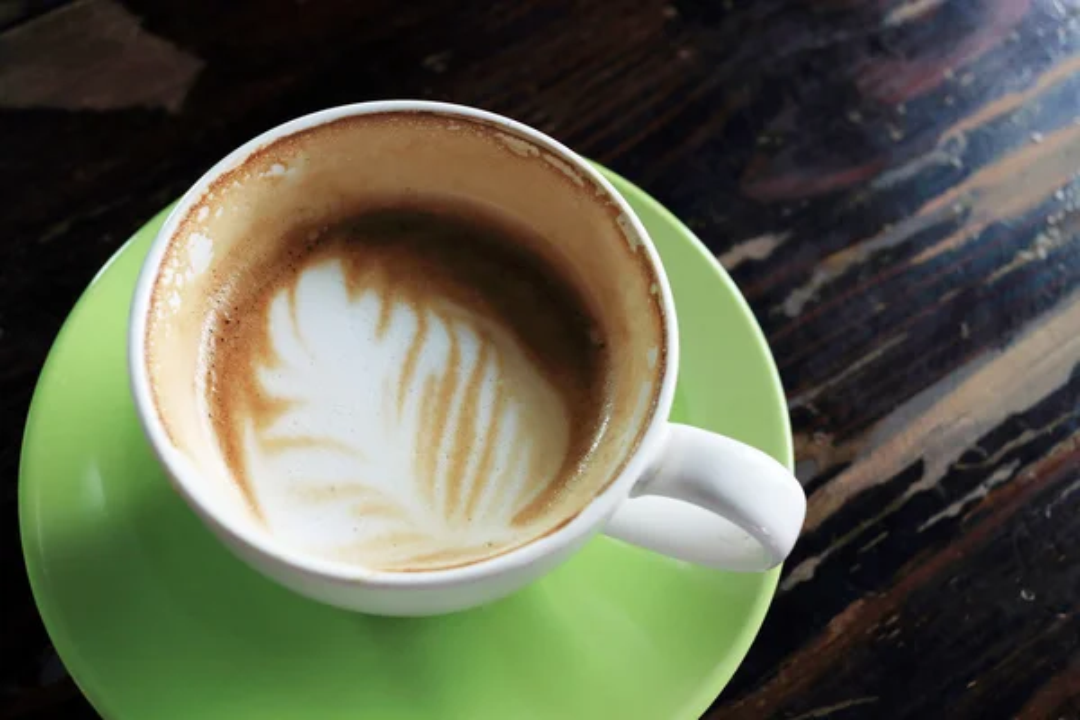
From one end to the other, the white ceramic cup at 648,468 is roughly 0.114 metres.
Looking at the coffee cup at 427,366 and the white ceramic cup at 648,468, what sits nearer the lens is the white ceramic cup.
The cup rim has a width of 0.087 metres.
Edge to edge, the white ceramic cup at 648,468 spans 0.076 metres.
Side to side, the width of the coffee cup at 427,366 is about 0.096 metres.
